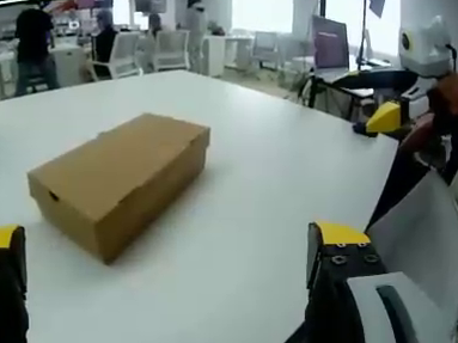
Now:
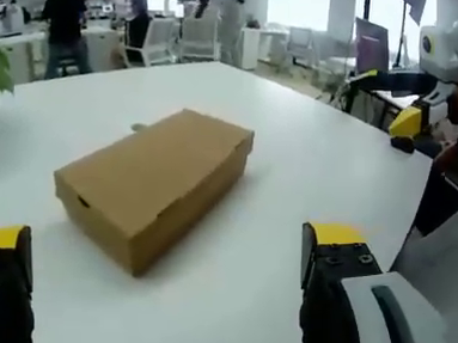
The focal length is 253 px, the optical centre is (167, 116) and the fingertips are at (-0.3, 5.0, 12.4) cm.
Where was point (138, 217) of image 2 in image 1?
[103, 205]
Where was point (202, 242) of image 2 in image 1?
[168, 230]
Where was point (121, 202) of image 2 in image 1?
[87, 192]
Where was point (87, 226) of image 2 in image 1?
[60, 221]
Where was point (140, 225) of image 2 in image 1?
[104, 210]
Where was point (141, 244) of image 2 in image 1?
[108, 230]
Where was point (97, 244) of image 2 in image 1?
[71, 238]
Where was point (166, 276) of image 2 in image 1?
[136, 263]
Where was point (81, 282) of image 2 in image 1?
[58, 273]
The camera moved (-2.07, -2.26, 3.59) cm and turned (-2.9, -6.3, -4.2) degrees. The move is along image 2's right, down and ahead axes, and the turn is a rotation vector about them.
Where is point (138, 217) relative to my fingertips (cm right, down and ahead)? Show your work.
In image 1: (103, 205)
Lens distortion: small
Without the rotation = (103, 205) rotated by (2.9, 6.3, 4.2) degrees = (127, 185)
Disparity in y = 185 - 217 = -32 px
Pixels from centre = 185 - 116 = 69 px
Depth = (focal length × move down - pixels from centre × move ahead) / disparity = (253 × (-2.26) - 69 × 3.59) / (-32) = (-571.78 - 247.71) / (-32) = -819.49 / (-32) = 25.6 cm
Right of the camera ≈ -3.1 cm
Down from the camera ≈ 10.9 cm
Offset = (right, down, depth) - fingertips = (-3.1, 10.9, 25.6) - (-0.3, 5.0, 12.4) = (-2.8, 5.9, 13.2) cm
Between the fingers? no
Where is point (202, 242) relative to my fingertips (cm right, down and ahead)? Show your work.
In image 1: (168, 230)
Lens distortion: too large to triangulate
Estimated depth ≈ 32.1 cm
Right of the camera ≈ 5.0 cm
Down from the camera ≈ 17.6 cm
Offset = (right, down, depth) - fingertips = (5.0, 17.6, 32.1) - (-0.3, 5.0, 12.4) = (5.3, 12.6, 19.7) cm
Between the fingers? no
